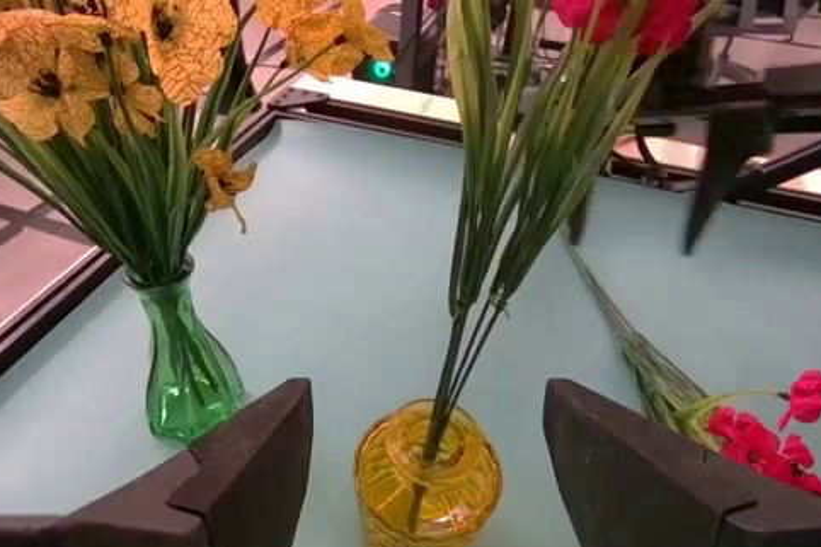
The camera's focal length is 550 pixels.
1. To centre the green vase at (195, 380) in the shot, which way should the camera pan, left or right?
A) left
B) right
A) left
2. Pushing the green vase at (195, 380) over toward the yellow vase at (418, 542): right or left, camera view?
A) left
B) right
B) right
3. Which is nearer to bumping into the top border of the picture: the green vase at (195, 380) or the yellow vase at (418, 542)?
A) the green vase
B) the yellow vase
A) the green vase
